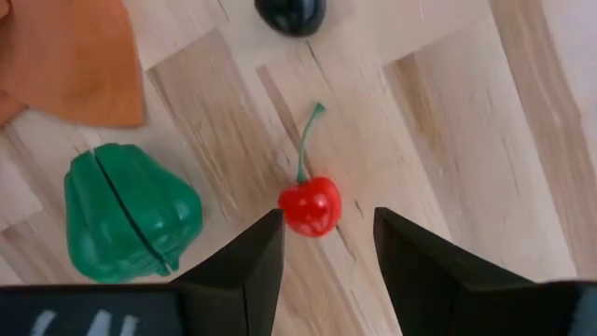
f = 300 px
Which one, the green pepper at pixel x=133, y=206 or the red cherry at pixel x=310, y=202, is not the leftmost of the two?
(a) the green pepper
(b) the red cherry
(b)
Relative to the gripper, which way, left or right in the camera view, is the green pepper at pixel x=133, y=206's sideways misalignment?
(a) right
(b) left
(b)
